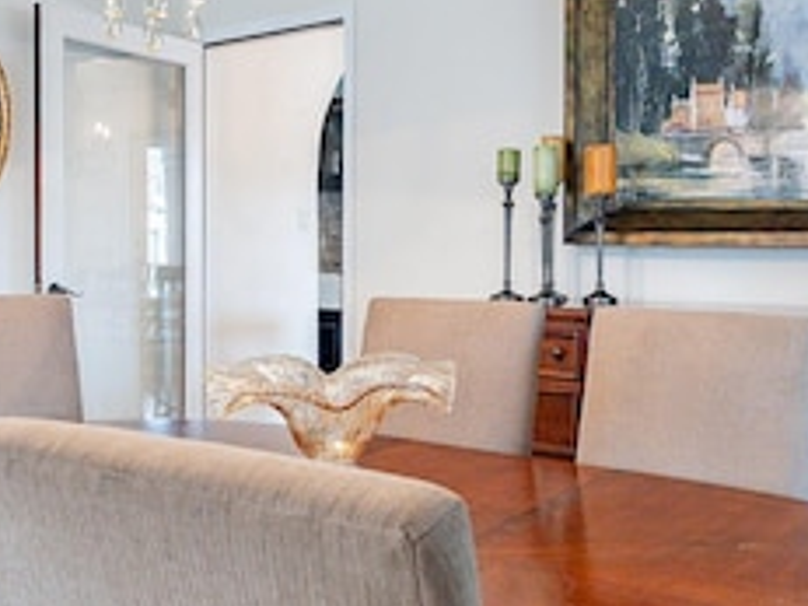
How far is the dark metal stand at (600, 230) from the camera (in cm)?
316.0
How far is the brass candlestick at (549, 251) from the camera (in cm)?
325.0
